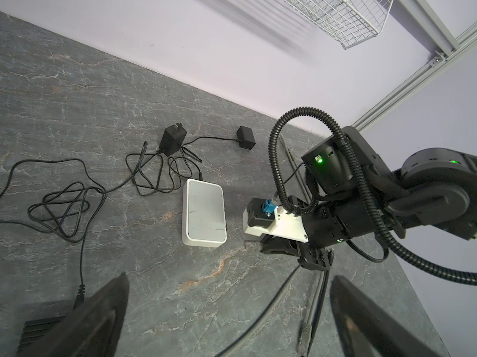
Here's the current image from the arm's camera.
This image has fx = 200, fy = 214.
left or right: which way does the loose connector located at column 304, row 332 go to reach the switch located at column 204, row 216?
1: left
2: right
1: left
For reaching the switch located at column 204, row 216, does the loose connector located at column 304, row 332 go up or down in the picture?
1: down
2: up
2: up
